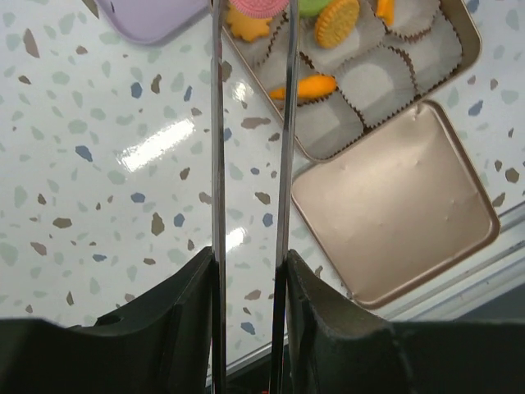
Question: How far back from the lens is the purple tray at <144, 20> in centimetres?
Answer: 31.6 centimetres

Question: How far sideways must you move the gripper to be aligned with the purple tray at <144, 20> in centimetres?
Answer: 11.3 centimetres to the left

